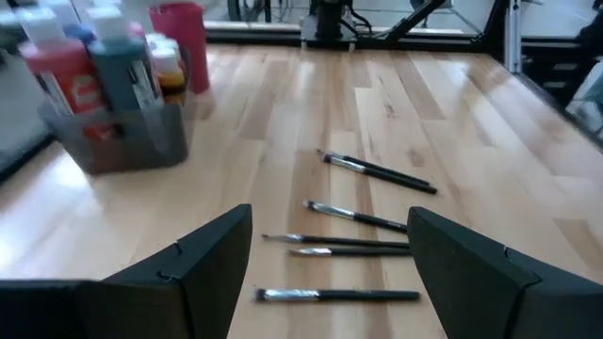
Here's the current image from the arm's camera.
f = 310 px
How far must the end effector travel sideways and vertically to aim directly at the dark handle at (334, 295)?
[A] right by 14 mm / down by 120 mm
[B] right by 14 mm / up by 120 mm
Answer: A
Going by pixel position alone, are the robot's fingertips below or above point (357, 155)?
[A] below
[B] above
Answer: A
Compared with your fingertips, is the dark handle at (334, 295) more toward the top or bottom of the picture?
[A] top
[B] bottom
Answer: B
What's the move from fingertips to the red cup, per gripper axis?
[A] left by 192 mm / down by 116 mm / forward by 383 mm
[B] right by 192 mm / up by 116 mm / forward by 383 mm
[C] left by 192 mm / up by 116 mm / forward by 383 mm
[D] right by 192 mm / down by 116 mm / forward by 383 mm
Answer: C
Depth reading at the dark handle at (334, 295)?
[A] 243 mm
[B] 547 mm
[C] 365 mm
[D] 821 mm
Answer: A
